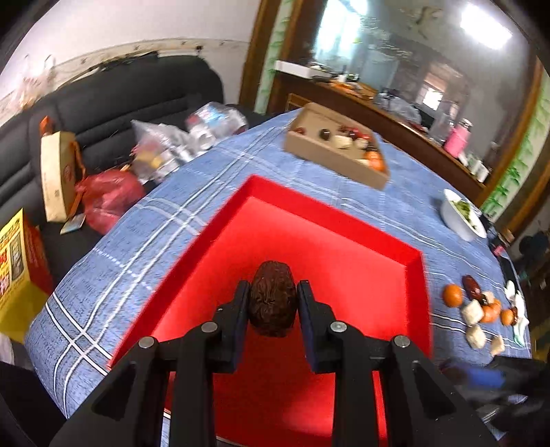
How far does the point at (272, 298) sit from the blue checked cloth at (144, 220)?
16.1 cm
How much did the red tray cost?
The photo doesn't show what the red tray cost, so I can't tell.
How far away from the viewer does point (398, 330) sit?
17.6 cm
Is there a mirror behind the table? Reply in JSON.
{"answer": "yes"}
checking depth order, point (305, 138) or the red tray at (330, 241) nearer the camera?
The red tray at (330, 241)
what's the real distance point (344, 119) to the red tray at (330, 241)
46.3 cm
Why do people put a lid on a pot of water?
A lid traps heat, so the water boils faster.
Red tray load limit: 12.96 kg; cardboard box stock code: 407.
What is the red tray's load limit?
12.96 kg
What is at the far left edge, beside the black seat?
It is a yellow package with printing on it.
